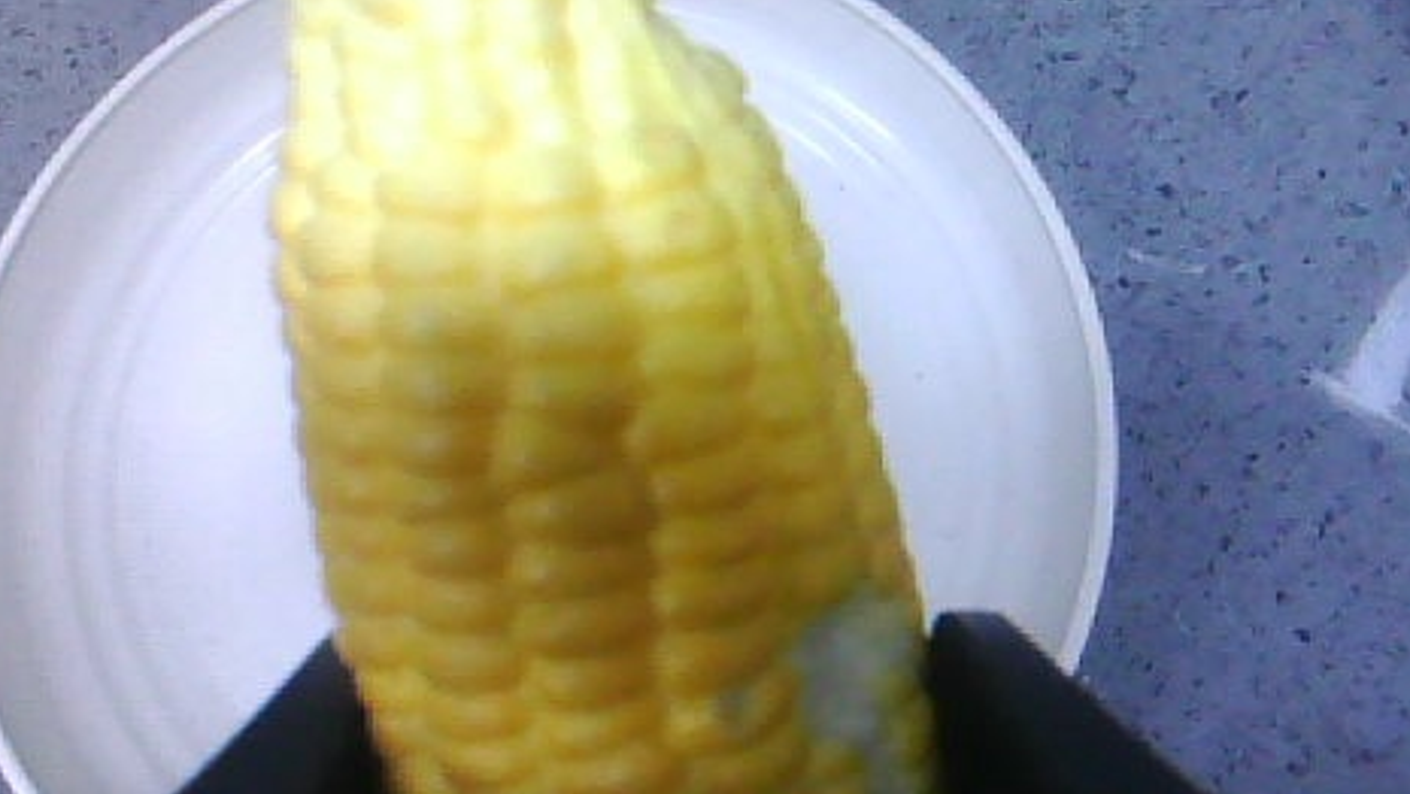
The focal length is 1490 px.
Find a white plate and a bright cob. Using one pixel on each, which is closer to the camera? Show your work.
White plate: pixel (131, 598), depth ≈ 25.2 cm
Bright cob: pixel (623, 592), depth ≈ 9.4 cm
Comparison: 9.4 < 25.2
Closer: bright cob
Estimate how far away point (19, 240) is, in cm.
25.8
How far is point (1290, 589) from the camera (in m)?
0.254
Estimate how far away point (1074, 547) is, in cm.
23.1
